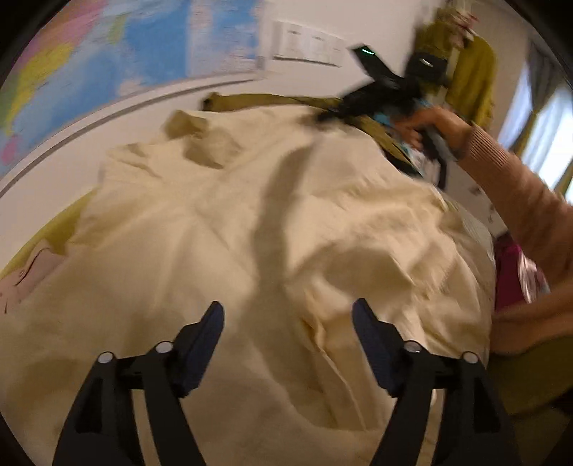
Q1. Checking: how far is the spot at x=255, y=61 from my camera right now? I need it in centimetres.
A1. 28.5

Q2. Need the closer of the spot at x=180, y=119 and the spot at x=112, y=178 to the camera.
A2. spot at x=112, y=178

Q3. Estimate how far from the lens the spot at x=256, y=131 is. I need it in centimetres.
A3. 28.5

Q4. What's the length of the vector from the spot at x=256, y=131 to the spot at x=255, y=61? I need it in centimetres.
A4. 15.7

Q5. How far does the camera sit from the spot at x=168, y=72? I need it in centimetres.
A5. 20.2

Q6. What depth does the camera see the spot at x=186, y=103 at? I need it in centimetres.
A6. 25.7

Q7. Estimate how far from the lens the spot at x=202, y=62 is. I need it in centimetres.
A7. 22.6

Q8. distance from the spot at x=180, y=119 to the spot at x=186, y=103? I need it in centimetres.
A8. 2.9

